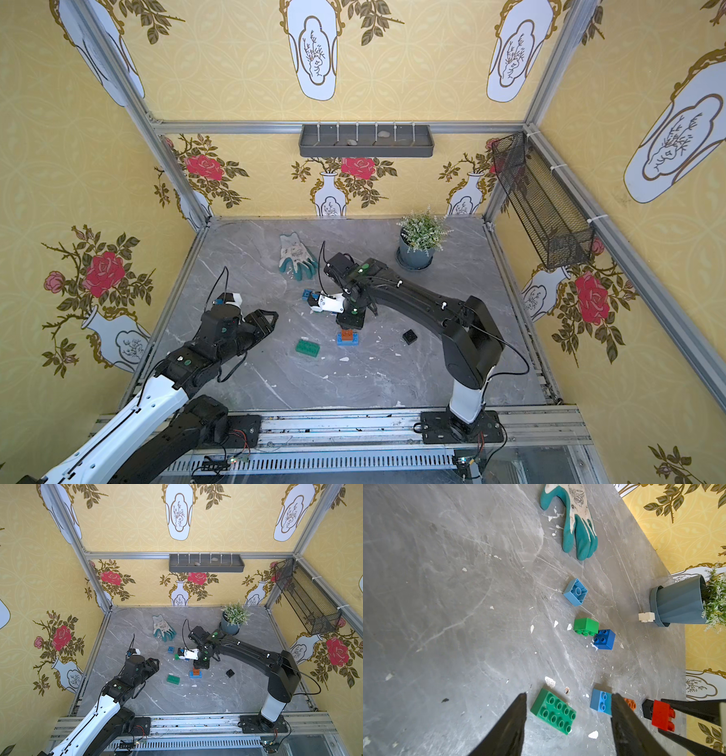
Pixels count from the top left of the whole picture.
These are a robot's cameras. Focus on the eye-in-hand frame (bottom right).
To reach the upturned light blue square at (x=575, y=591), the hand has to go right.
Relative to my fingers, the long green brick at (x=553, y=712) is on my left.
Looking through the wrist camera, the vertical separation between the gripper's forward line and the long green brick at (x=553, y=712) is 12 cm down.
